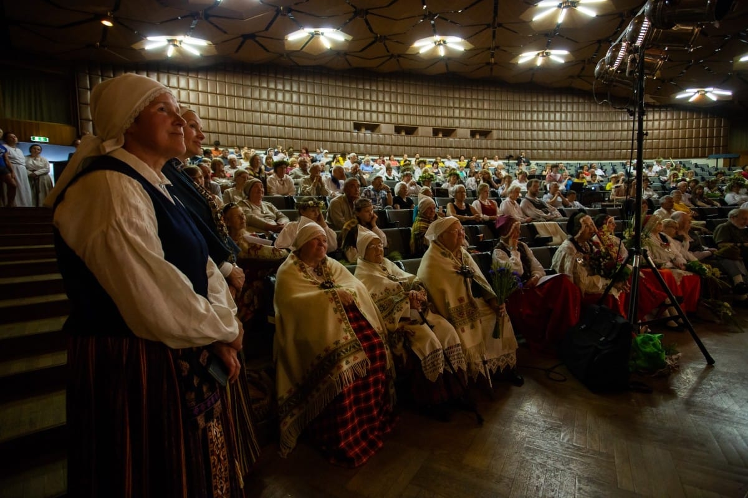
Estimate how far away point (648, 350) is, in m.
2.732
